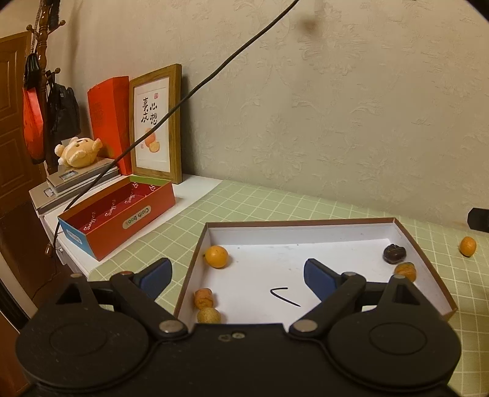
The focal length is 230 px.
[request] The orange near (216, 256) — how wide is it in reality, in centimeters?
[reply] Approximately 3.7 centimeters.
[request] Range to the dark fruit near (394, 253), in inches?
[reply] Approximately 11.3 inches.
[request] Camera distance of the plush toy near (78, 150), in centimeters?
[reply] Approximately 66.6 centimeters.
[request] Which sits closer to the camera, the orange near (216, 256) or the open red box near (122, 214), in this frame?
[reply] The orange.
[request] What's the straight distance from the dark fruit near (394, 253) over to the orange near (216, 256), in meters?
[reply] Approximately 0.276 meters.
